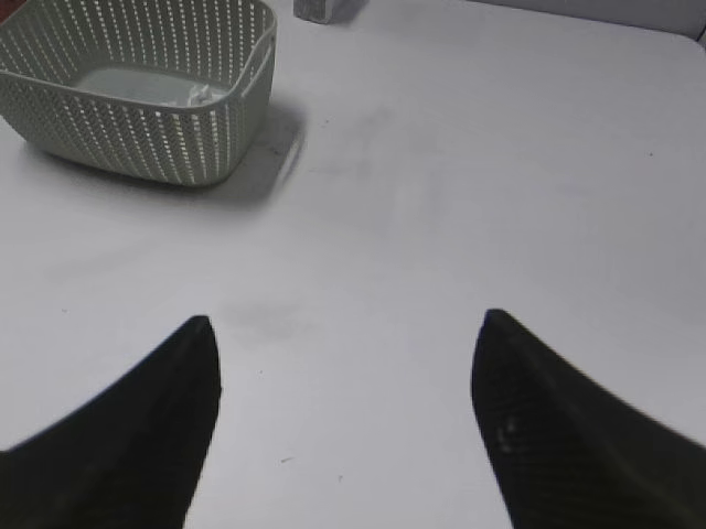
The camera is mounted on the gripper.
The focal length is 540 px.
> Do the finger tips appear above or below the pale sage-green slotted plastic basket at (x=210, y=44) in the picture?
Below.
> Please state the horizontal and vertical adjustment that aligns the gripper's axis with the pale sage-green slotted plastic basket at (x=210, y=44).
4.4 in left / 1.4 in up.
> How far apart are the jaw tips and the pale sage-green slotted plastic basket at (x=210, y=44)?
Roughly 16.4 in.
